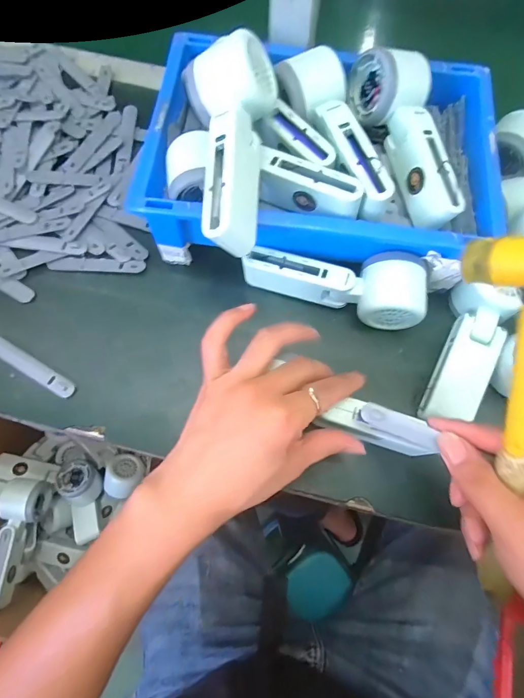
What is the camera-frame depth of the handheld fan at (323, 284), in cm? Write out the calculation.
Edges: (245, 280), (427, 286)
True span across the line of sight ≈ 17.0 cm
Apparent span = √((427 − 245)² + (286 − 280)²) = 182 px
Focal length ≈ 390 px
Distance from the camera = focal length × true span ÷ apparent span = 390 × 17.0 ÷ 182 = 36.4 cm
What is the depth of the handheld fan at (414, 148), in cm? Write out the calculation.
Edges: (379, 47), (427, 228)
True span across the line of sight ≈ 16.4 cm
Apparent span = √((427 − 379)² + (228 − 47)²) = 187 px
Distance from the camera = focal length × true span ÷ apparent span = 390 × 16.4 ÷ 187 = 34.2 cm
